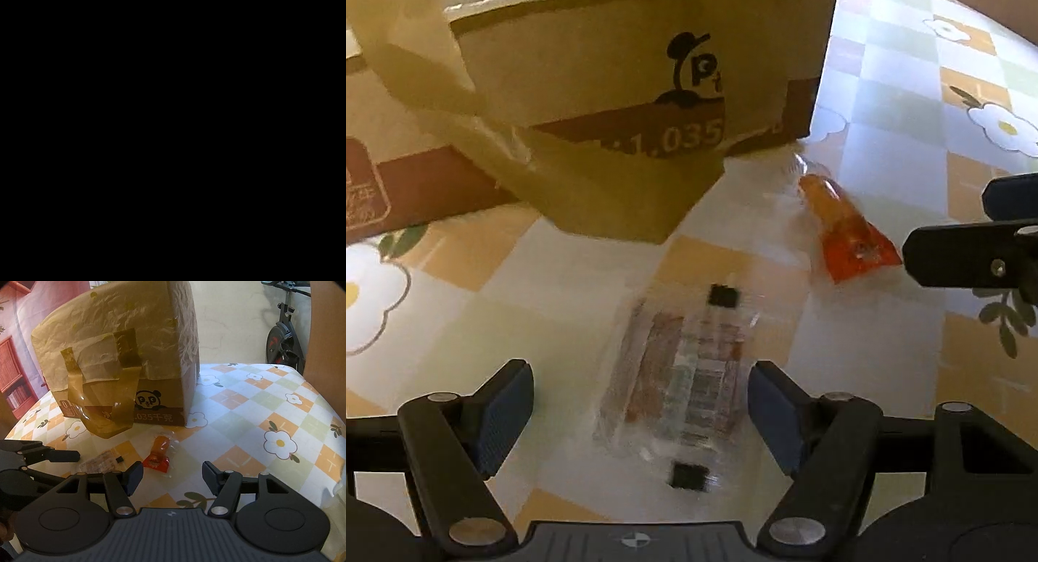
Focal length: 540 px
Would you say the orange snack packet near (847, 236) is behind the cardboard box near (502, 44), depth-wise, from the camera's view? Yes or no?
yes
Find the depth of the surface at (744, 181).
roughly 23.3 cm
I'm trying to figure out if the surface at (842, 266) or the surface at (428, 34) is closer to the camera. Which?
the surface at (428, 34)
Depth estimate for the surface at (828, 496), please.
roughly 7.1 cm
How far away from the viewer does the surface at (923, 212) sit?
roughly 23.0 cm
